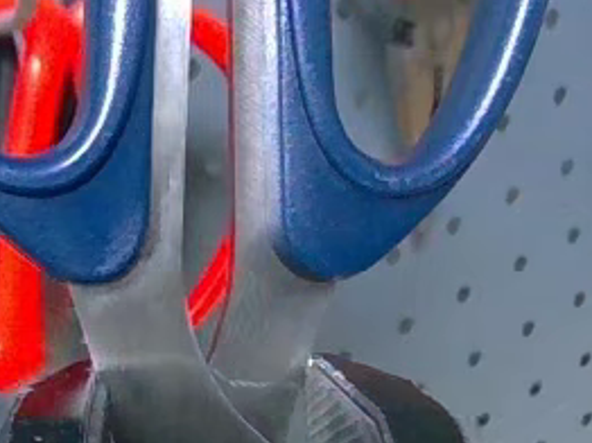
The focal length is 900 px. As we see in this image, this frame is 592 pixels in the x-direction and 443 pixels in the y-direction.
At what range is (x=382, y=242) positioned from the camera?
0.295 ft

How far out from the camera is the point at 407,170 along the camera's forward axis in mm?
90

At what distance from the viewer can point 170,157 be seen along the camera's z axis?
88 mm

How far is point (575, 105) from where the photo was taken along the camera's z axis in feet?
1.013

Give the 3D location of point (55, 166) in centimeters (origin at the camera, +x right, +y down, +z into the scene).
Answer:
(-2.2, -0.5, 7.8)

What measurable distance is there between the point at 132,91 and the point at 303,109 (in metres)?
0.017

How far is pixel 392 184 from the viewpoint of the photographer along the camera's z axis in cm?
8.9

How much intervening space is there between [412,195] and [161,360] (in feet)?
0.097

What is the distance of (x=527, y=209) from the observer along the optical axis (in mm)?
310

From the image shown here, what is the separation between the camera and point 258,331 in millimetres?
92

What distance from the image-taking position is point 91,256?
0.268ft

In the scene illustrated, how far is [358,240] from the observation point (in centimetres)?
8.9

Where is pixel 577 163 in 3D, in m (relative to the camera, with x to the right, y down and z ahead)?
(0.090, -0.018, 0.316)

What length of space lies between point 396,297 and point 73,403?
0.213 meters

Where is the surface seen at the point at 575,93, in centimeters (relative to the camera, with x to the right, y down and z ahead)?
(8.6, -4.0, 30.8)
